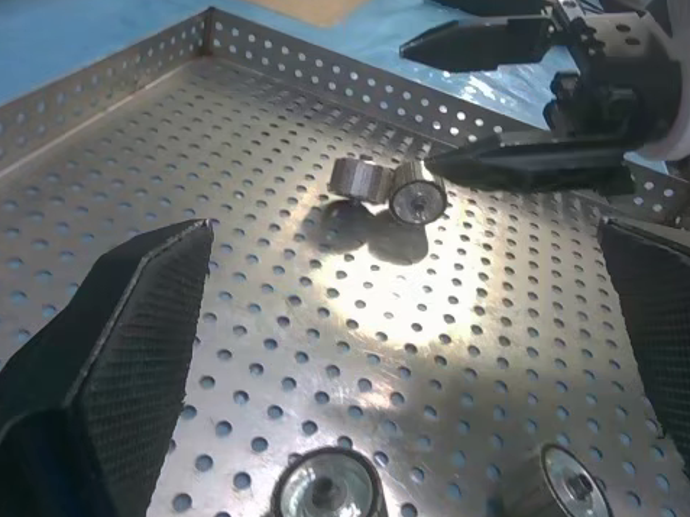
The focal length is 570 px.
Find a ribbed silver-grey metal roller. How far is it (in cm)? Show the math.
Pixel: (550, 494)
Opposite edges: (505, 487), (599, 487)
Span in pixels = 599 - 505 = 94 px
Actual span ≈ 3.2 cm
Depth = focal length × actual span / span in pixels = 570 × 3.2 / 94 = 19.4 cm
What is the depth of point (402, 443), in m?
0.22
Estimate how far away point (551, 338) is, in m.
0.29
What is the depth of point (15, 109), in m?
0.28
